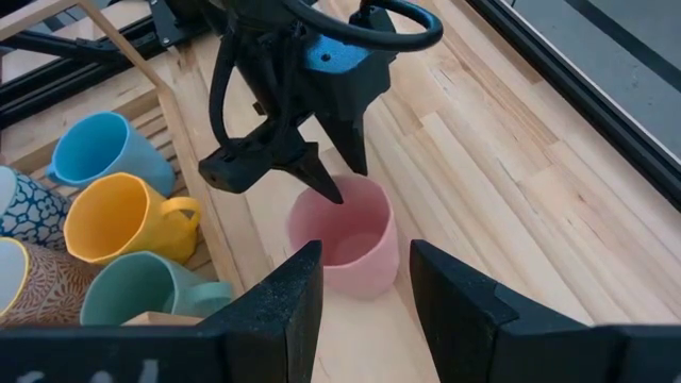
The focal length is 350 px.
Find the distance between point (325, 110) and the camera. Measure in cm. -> 23.6 cm
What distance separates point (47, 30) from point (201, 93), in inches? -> 11.9 in
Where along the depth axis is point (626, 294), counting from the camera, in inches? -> 12.2 in
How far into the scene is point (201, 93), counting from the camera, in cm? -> 50.5 cm
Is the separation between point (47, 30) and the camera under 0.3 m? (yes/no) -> no
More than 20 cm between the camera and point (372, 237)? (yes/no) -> yes
